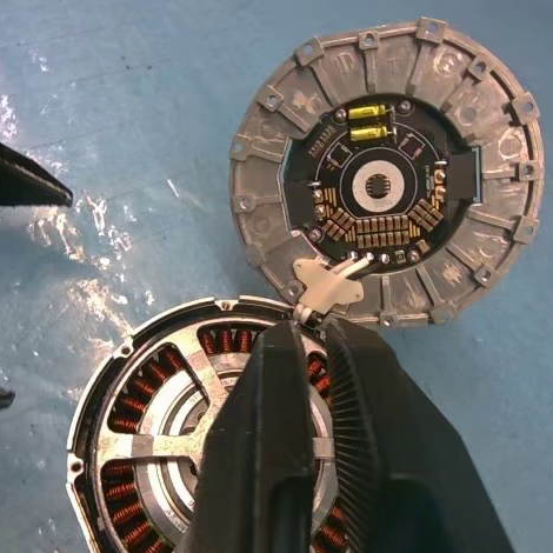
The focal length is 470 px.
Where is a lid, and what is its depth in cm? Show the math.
Location: (388, 159)
Edges: (231, 192), (542, 158)
Apparent size = √((542 − 231)² + (192 − 158)²) = 313 px
Physical size ≈ 9.6 cm
Distance = focal length × physical size ÷ apparent size = 470 × 9.6 ÷ 313 = 14.4 cm
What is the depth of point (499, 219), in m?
0.144
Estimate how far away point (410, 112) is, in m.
0.145
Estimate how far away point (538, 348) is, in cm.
20.8
